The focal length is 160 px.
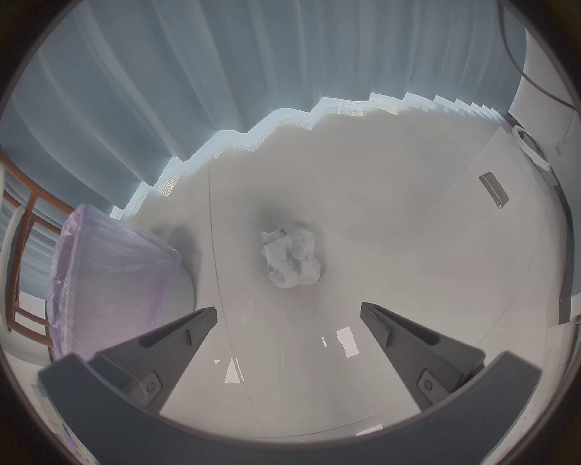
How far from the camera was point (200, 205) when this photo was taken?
37.8 centimetres

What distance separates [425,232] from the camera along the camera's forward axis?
254 mm

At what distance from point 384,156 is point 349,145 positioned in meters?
0.10

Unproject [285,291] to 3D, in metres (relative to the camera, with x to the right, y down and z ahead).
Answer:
(-0.008, 0.103, 0.264)

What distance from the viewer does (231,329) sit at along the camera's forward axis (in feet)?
0.82

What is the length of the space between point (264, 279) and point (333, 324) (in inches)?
5.64

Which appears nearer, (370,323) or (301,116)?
(370,323)

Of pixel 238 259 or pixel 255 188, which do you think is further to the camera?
pixel 255 188

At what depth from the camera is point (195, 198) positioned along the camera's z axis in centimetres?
39.1

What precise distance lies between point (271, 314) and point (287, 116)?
57.9cm

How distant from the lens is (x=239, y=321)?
0.830ft

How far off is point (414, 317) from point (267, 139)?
0.56 metres

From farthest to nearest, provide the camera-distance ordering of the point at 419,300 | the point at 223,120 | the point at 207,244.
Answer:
the point at 223,120 > the point at 207,244 > the point at 419,300

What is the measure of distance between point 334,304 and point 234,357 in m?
0.20

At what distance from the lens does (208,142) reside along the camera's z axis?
46.1 centimetres

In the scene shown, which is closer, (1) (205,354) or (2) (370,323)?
(2) (370,323)

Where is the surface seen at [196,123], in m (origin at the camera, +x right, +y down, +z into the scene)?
(-0.280, -0.322, 0.365)

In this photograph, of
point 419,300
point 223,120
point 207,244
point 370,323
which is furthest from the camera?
point 223,120

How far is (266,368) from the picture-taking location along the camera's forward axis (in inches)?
8.11

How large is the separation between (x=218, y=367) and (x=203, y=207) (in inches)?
14.32

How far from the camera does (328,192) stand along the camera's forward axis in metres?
0.33

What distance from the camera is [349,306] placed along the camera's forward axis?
9.26 inches

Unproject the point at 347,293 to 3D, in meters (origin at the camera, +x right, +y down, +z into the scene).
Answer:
(0.097, 0.103, 0.245)
